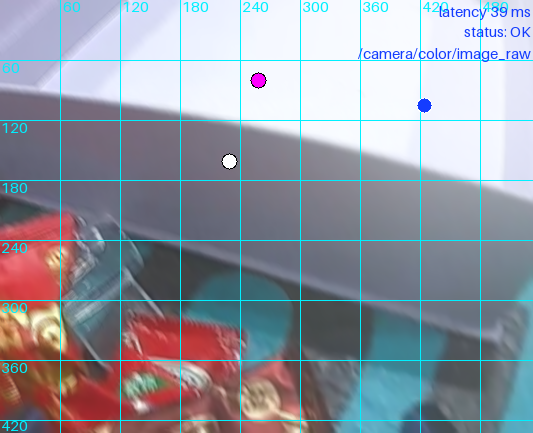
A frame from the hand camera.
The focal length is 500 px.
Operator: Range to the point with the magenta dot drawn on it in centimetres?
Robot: 21.5cm
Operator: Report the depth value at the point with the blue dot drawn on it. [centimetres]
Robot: 20.1cm
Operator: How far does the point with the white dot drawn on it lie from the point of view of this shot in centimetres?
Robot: 12.3cm
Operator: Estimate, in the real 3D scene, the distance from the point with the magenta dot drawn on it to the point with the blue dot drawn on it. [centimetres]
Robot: 7.2cm
